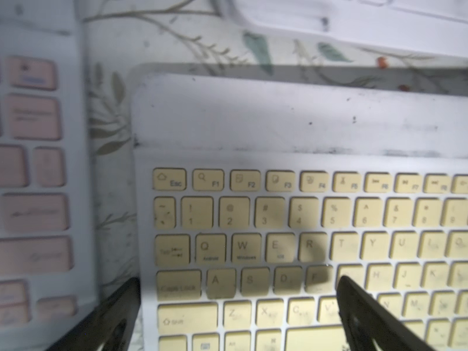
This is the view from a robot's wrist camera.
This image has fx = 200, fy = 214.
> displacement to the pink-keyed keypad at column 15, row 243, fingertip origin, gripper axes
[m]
left: 0.091, up: 0.029 and back: 0.002
